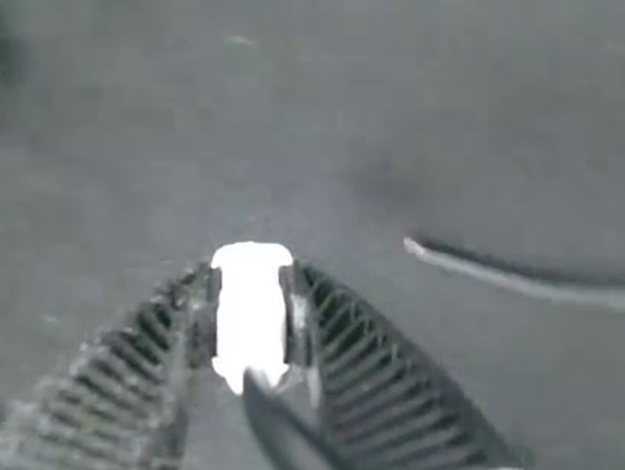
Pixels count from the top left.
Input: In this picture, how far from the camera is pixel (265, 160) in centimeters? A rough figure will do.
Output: about 17cm
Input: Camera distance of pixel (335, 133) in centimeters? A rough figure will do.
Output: about 17cm
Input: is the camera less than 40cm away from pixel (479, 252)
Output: yes
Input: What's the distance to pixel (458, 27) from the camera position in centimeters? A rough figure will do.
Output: about 16cm
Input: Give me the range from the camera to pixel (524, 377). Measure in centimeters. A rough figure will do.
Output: about 20cm
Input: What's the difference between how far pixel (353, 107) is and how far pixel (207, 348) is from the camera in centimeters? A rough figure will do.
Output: about 5cm
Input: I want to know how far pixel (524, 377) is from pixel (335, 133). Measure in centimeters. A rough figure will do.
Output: about 9cm
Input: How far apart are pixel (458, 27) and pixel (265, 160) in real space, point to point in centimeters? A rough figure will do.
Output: about 6cm
